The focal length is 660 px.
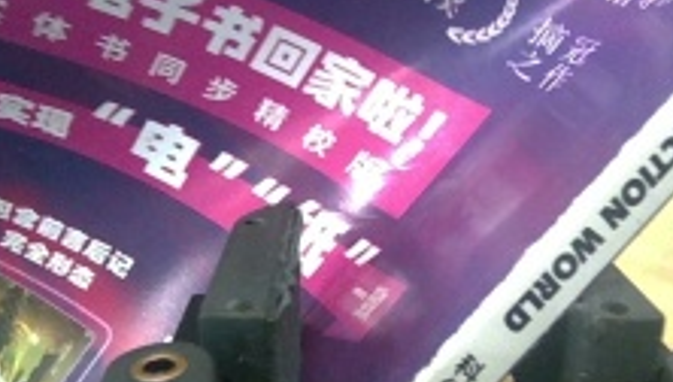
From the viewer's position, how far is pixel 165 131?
12.5cm

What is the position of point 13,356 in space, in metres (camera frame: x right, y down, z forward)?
(-0.067, 0.034, 0.136)

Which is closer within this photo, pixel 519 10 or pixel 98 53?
pixel 519 10

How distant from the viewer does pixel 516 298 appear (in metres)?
0.064

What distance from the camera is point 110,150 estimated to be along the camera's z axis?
12.8 cm

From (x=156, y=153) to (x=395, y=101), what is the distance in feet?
0.171

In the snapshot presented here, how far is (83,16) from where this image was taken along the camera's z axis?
0.116 meters

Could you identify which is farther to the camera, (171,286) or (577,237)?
(171,286)

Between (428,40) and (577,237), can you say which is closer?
(577,237)

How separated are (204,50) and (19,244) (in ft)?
0.190

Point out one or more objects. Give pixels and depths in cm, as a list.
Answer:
- purple cover (159, 86): 12.2 cm

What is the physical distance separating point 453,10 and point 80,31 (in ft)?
0.216

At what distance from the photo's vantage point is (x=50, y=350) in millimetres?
130

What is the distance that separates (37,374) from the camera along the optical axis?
129 mm

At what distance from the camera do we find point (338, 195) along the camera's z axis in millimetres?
103

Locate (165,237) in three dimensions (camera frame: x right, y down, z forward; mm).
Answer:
(-30, 8, 117)

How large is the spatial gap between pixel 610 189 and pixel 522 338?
0.055 ft

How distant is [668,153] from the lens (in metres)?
0.062
